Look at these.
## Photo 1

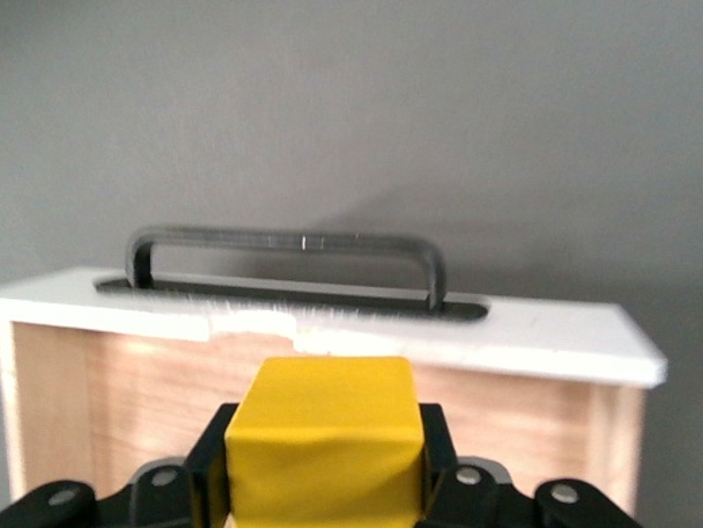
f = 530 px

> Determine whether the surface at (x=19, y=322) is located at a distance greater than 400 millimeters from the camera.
No.
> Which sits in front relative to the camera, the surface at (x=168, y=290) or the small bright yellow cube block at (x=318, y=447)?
small bright yellow cube block at (x=318, y=447)
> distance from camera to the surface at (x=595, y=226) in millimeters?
349
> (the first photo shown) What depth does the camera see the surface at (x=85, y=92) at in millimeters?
414
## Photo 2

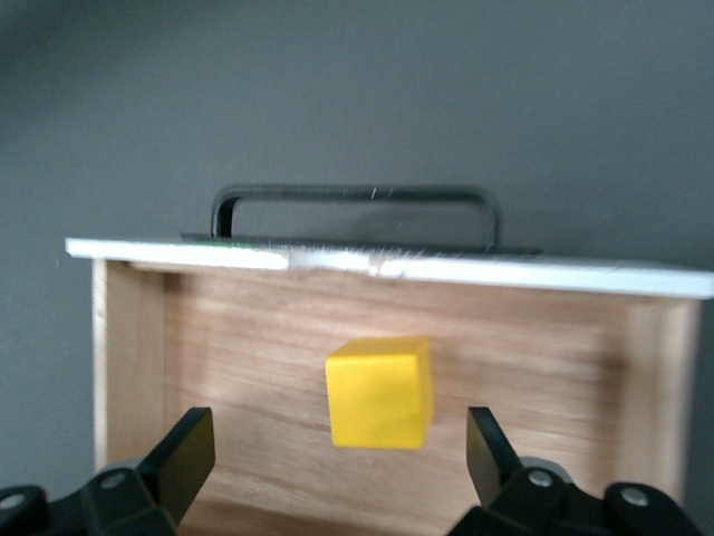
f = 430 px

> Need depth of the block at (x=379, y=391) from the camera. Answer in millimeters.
215
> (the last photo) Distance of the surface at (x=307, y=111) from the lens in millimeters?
380
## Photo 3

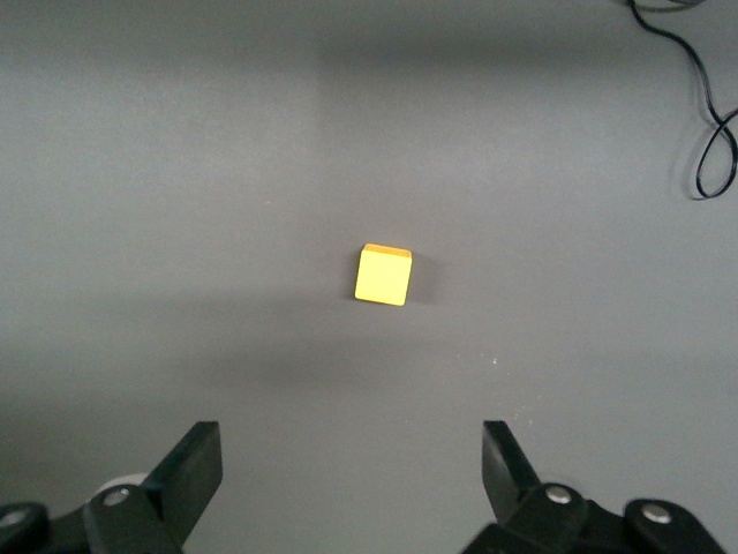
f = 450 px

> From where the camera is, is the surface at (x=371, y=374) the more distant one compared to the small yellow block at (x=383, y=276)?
Yes.
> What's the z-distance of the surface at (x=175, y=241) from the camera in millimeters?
501
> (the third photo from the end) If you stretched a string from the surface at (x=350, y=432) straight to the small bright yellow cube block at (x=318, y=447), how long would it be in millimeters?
8
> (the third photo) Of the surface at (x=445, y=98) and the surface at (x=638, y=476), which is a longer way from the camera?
surface at (x=638, y=476)
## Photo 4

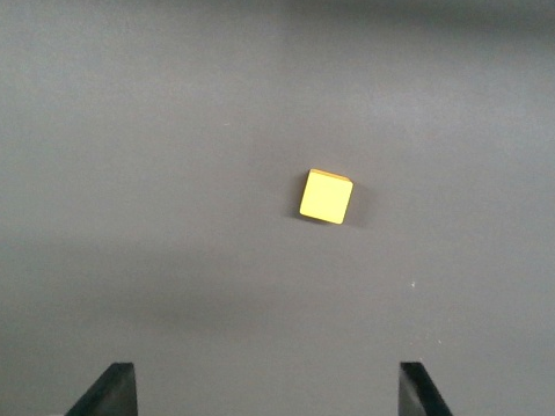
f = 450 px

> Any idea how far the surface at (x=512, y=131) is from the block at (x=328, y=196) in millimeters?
240
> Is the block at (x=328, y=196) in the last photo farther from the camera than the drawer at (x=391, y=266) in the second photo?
Yes.
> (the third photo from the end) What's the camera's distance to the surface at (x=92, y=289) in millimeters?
462
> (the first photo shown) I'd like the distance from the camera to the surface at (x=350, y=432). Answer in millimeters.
127
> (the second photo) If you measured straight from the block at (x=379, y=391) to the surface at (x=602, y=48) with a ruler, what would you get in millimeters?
302
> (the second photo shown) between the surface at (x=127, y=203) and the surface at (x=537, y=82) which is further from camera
surface at (x=127, y=203)
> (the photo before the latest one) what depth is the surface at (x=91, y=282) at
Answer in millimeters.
517
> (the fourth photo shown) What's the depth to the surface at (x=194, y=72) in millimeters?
548
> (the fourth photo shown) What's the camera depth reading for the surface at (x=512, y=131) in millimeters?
533
